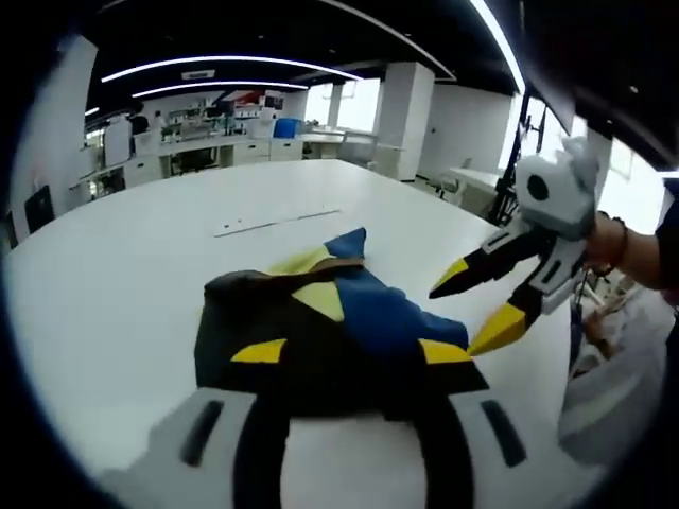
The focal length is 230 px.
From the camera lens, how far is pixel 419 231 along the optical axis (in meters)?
0.49

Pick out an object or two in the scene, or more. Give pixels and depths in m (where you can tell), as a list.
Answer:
- white table (139,255)
- thin pale strip (276,221): 0.436 m
- garment (340,323): 0.170 m

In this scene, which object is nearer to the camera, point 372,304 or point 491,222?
point 372,304

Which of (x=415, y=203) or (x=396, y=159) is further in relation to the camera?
(x=396, y=159)

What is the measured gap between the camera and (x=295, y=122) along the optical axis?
2.26 metres

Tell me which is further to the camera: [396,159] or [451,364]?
[396,159]

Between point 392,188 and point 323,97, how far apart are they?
676.2 centimetres

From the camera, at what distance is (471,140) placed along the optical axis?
3915 millimetres

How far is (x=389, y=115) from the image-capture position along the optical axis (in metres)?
3.94

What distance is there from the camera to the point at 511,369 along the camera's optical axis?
0.633ft

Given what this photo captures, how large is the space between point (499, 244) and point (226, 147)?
104.74 inches

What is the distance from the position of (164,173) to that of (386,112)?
161.27 inches

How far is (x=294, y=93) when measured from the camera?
6.08 m

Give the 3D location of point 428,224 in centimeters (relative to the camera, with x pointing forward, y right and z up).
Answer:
(54.0, 19.8, 6.3)

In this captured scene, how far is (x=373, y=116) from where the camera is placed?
4920 mm

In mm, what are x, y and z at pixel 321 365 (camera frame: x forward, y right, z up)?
(150, -21, -86)

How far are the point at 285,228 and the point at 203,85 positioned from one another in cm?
707.5

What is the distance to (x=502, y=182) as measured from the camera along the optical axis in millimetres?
745
